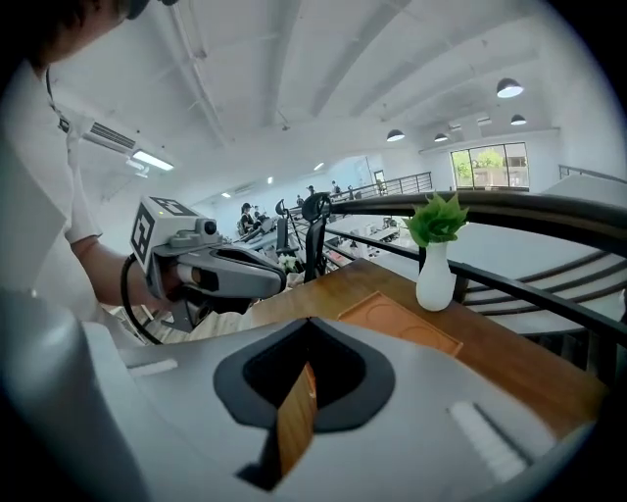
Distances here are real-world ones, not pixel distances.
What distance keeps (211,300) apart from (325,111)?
5.236 metres

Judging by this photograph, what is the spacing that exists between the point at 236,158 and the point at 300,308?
460.6cm

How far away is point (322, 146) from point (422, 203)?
476.8 centimetres

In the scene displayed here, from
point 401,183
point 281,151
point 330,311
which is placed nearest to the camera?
point 330,311

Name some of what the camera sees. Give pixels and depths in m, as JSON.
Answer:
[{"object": "tray", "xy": [402, 323], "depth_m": 0.280}]

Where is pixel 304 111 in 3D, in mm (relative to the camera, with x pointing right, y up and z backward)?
(-152, 3759, -3239)

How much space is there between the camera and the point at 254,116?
9.342ft

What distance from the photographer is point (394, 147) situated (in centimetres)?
456.1

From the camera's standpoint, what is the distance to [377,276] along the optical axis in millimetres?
576

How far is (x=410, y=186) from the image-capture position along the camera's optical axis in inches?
205.62

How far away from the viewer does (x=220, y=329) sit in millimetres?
1723

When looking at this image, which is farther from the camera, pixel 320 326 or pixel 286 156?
pixel 286 156

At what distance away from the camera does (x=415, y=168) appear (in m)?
4.998

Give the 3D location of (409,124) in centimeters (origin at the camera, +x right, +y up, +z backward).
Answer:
(388.3, 483.7, -414.4)

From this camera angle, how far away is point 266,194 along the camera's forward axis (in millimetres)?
4721

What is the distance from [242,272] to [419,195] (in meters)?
0.546

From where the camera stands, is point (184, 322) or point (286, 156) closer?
point (184, 322)

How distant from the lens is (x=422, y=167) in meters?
4.959
